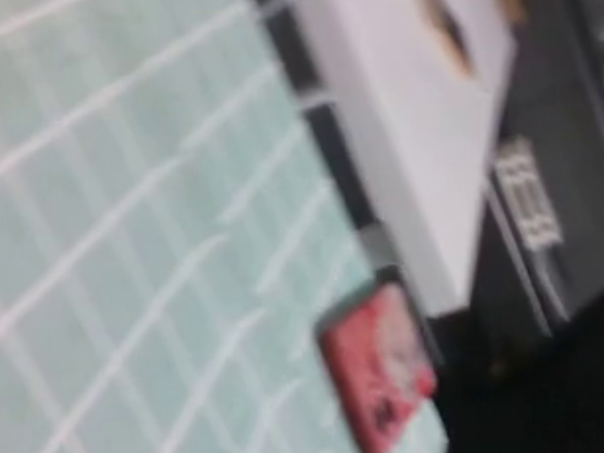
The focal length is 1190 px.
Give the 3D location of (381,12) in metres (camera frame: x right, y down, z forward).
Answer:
(0.069, -0.185, 1.049)

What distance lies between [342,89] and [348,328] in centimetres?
33.9

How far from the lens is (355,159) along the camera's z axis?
0.950m

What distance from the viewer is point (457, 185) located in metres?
1.120

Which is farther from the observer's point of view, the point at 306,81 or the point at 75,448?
the point at 306,81

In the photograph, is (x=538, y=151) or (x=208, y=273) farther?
(x=538, y=151)

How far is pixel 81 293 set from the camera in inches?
16.23

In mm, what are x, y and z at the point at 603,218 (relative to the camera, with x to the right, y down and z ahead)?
(645, -18, 2531)

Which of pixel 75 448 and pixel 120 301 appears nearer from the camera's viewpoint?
pixel 75 448

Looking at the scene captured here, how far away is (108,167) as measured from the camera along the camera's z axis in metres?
0.463

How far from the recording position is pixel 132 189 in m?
0.475

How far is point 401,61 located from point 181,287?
61.4 cm

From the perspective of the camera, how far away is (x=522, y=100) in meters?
2.482

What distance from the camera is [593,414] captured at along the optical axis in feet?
5.170

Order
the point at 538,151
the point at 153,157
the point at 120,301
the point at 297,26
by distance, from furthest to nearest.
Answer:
1. the point at 538,151
2. the point at 297,26
3. the point at 153,157
4. the point at 120,301

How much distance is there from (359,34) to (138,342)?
0.558 meters

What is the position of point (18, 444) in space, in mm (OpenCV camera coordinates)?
(-83, 64, 350)

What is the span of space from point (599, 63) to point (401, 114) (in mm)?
1565

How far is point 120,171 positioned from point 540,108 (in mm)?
2099

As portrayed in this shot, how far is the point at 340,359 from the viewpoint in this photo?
610 mm

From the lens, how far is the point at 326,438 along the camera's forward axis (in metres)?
0.575

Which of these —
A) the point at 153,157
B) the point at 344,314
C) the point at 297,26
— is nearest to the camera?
the point at 153,157

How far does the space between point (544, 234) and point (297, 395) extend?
2.046 meters
